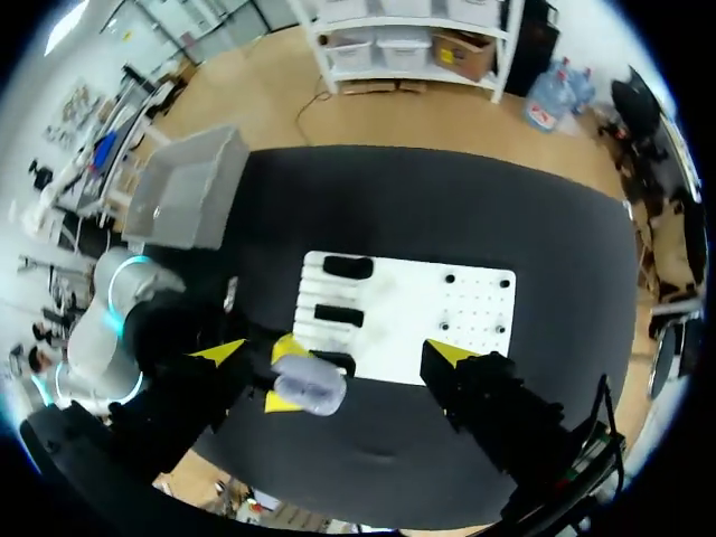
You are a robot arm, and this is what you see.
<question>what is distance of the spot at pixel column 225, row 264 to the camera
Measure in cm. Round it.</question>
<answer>Somewhere near 38 centimetres.</answer>
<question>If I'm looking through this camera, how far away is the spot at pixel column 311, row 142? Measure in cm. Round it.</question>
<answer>131 centimetres or so.</answer>
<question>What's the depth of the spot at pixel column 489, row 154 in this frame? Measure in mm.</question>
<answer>Estimated at 1040 millimetres.</answer>
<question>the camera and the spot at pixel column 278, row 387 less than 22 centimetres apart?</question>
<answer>Yes.</answer>
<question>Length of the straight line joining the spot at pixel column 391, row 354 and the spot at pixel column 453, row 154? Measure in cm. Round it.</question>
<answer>31 centimetres or so.</answer>
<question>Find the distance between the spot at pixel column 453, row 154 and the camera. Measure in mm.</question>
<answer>319 millimetres, roughly.</answer>
